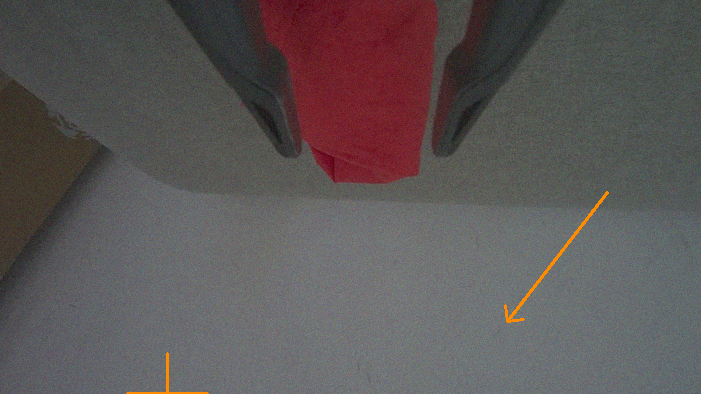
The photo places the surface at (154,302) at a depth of 25.7 inches.
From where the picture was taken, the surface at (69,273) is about 30.8 inches away.
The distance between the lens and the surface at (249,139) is 14.4 inches.
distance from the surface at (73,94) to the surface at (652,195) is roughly 24.4 inches
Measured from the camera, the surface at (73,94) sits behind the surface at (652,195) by 2.7 inches.
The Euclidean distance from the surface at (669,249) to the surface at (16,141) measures 50.0 inches.
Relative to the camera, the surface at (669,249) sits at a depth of 16.8 inches.
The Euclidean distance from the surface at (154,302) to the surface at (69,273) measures 12.1 inches.
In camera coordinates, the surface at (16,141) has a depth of 30.8 inches.
